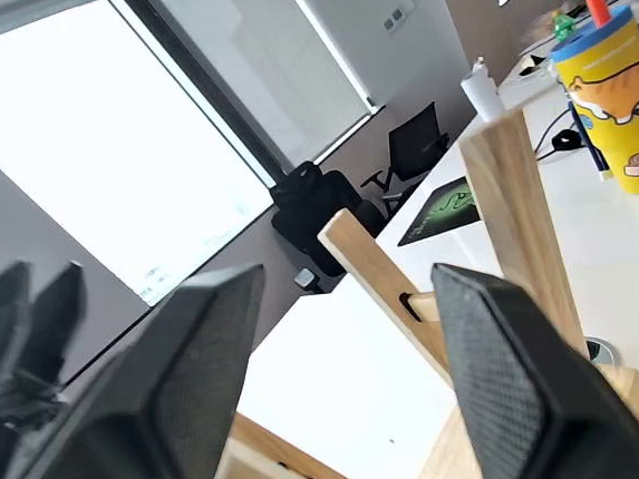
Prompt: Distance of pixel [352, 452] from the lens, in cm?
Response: ~37.6 centimetres.

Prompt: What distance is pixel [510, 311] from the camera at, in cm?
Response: ~6.4 centimetres.

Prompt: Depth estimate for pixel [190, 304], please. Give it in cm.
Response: ~7.1 centimetres.

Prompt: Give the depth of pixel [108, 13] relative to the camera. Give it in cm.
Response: ~181.7 centimetres.

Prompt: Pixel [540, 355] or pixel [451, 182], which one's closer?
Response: Pixel [540, 355].

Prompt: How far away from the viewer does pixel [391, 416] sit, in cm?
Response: ~38.2 centimetres.

